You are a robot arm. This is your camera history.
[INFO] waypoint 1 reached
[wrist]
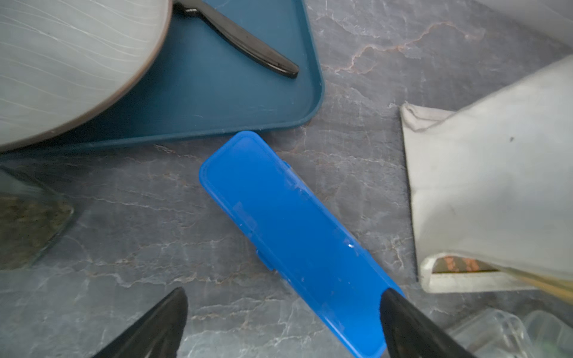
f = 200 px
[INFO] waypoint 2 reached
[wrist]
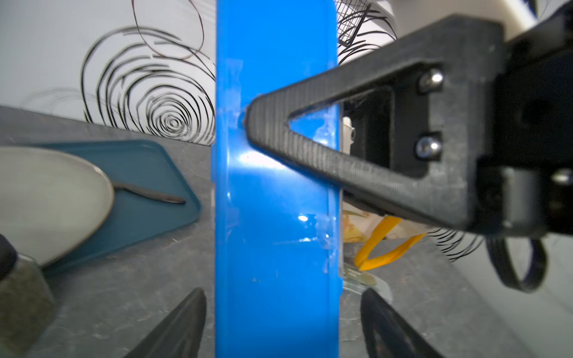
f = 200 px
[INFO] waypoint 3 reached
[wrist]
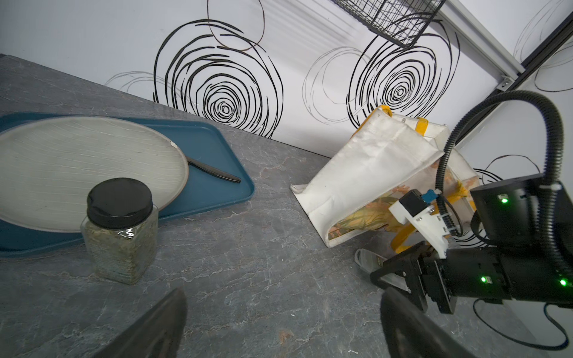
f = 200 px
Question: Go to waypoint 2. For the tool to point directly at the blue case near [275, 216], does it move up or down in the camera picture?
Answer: Shift up, then it points at the blue case near [275, 216].

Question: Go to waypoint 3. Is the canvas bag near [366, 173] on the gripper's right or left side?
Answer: Right!

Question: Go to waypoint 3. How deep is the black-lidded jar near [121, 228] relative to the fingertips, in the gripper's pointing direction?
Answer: About 6.3 cm, forward only.

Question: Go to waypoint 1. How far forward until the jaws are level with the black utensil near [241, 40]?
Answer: Approx. 13.2 cm.

